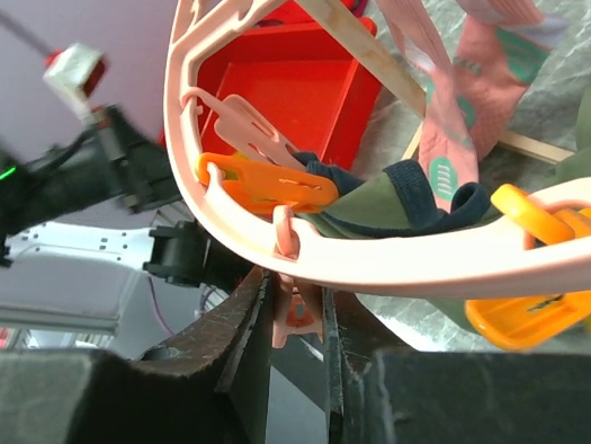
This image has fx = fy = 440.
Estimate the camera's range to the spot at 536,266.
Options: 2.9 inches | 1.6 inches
2.9 inches
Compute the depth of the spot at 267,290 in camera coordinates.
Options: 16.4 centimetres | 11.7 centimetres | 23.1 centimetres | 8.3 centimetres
11.7 centimetres
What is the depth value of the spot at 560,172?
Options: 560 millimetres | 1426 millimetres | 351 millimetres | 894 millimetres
351 millimetres
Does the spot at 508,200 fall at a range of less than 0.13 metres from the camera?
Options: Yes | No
Yes
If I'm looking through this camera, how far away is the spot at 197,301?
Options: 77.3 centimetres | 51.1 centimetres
77.3 centimetres
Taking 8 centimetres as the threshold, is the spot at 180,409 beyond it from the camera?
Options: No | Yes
No
